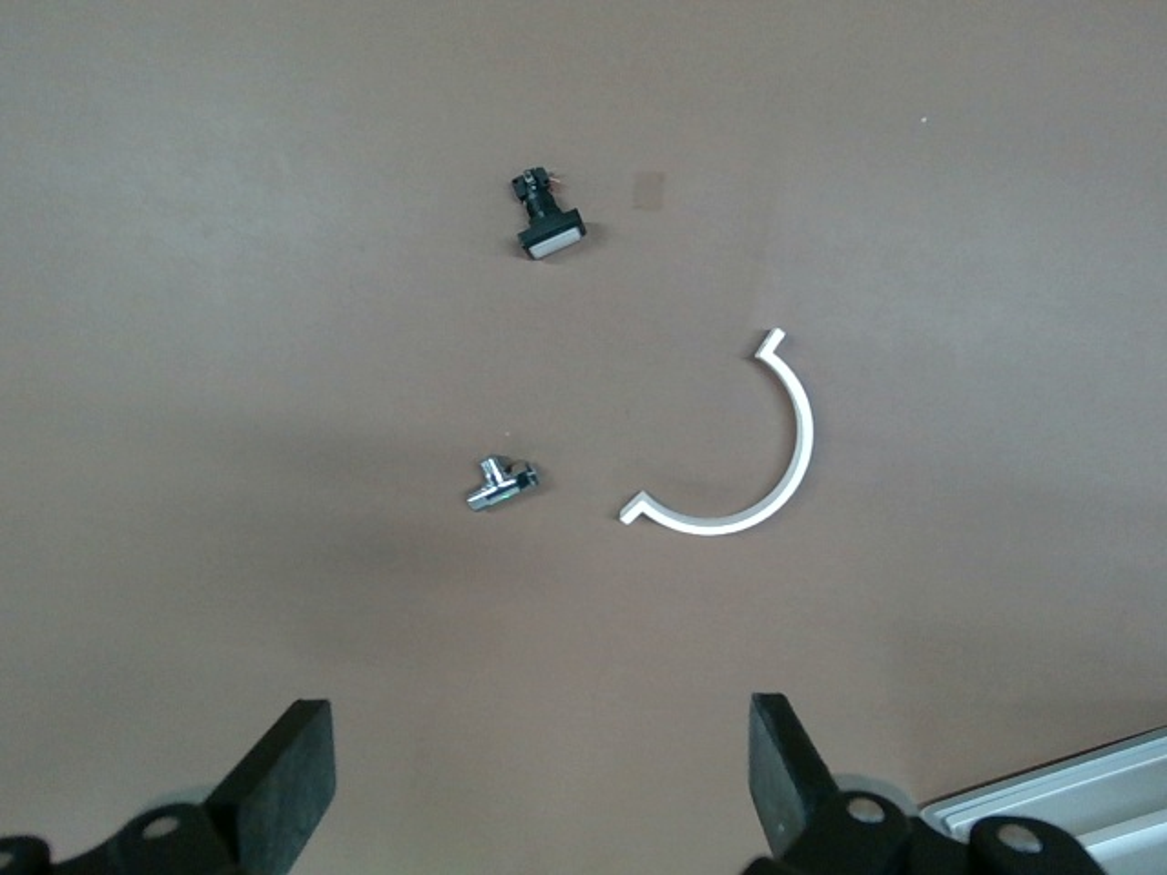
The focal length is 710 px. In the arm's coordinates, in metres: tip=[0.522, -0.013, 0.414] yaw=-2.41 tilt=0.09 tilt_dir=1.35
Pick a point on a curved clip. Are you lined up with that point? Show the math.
Curved clip: at (642, 505)
Spot straight below the gripper: (613, 450)
Error right in the image ~ 0.024 m
Error up in the image ~ -0.043 m
Image right, in the arm's axes = (cos(yaw), sin(yaw)) = (cos(-2.41), sin(-2.41)) = (-0.744, -0.668)
Image up, in the arm's axes = (-sin(yaw), cos(yaw)) = (0.668, -0.744)
Move = error right * image right + error up * image up = 0.024 * (-0.744, -0.668) + (-0.043) * (0.668, -0.744) = (-0.047, 0.016) m
New position = tip + move = (0.522, -0.013) + (-0.047, 0.016) = (0.475, 0.003) m
Length of the move = sqrt((-0.047)**2 + 0.016**2) = 0.050 m
Lined up (within 0.02 m)? 0.050 >= 0.02, so no
